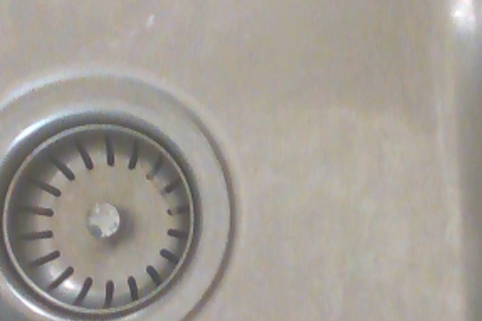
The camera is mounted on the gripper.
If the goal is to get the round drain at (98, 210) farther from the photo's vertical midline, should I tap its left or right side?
Right
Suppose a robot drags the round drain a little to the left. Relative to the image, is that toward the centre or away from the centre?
Away from the centre
